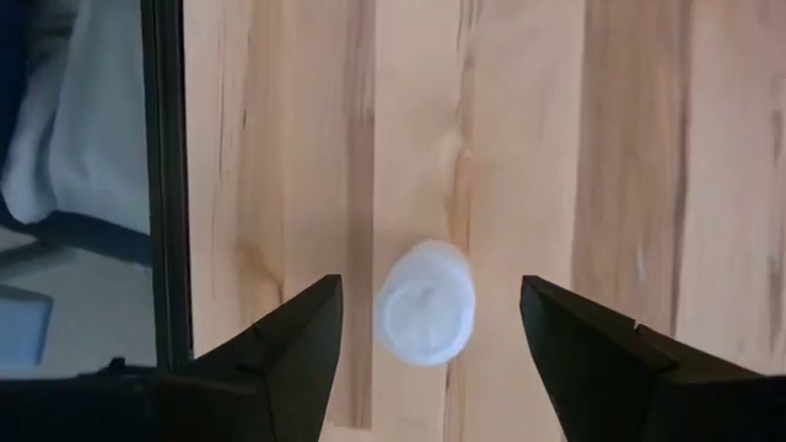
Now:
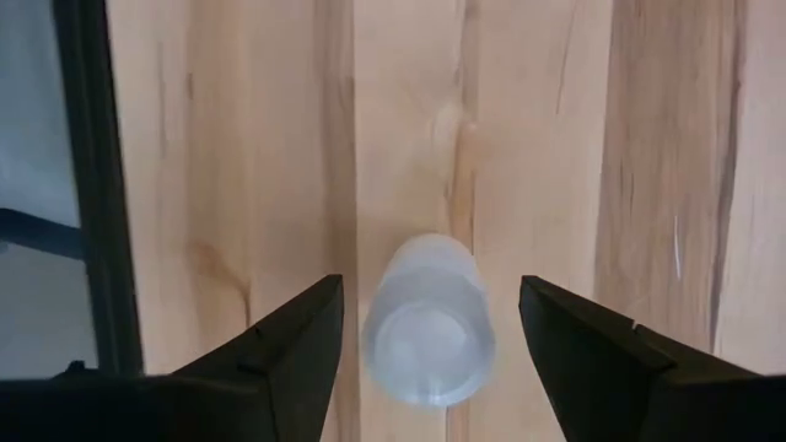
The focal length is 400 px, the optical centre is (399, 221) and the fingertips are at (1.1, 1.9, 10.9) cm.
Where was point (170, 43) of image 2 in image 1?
[230, 85]
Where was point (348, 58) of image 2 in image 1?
[370, 95]
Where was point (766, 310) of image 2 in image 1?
[718, 309]
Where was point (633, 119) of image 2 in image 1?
[601, 150]
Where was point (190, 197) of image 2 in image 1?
[240, 207]
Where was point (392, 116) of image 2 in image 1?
[404, 142]
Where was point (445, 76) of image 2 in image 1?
[447, 112]
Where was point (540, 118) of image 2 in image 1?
[525, 147]
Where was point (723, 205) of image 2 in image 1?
[679, 220]
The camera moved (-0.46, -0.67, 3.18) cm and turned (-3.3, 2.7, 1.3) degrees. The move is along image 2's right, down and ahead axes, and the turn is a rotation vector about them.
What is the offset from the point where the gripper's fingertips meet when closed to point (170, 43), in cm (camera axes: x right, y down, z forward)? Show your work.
Same point in image 1: (230, 85)
Lens distortion: small
With the camera's turn undone = (230, 85) rotated by (3.3, -2.7, -1.3) degrees = (200, 60)
Parallax in x = 200 − 170 = 30 px
Pixels from centre = 200 − 399 = -199 px
Depth = (focal length × move right − pixels from centre × move ahead) / parallax = (400 × (-0.46) − (-199) × 3.18) / 30 = (-184 − (-632.82)) / 30 = 448.82 / 30 = 15.0 cm
Right of the camera ≈ -8.7 cm
Down from the camera ≈ -6.8 cm
From the fingertips = (right, down, depth) − fingertips = (-8.7, -6.8, 15.0) − (1.1, 1.9, 10.9) = (-9.8, -8.7, 4.1) cm
Would closing now pinch that exact spot? no
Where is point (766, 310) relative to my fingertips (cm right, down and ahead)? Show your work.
Same point in image 1: (718, 309)
Lens distortion: small
With the camera's turn undone = (718, 309) rotated by (3.3, -2.7, -1.3) degrees = (687, 276)
Parallax in x = 687 − 766 = -79 px
Pixels from centre = 687 − 399 = 288 px
Depth = (focal length × move right − pixels from centre × move ahead) / parallax = (400 × (-0.46) − 288 × 3.18) / (-79) = (-184 − 915.84) / (-79) = -1099.84 / (-79) = 13.9 cm
Right of the camera ≈ 13.0 cm
Down from the camera ≈ 3.1 cm
From the fingertips = (right, down, depth) − fingertips = (13.0, 3.1, 13.9) − (1.1, 1.9, 10.9) = (11.9, 1.2, 3.0) cm
Would closing now pinch that exact spot? no
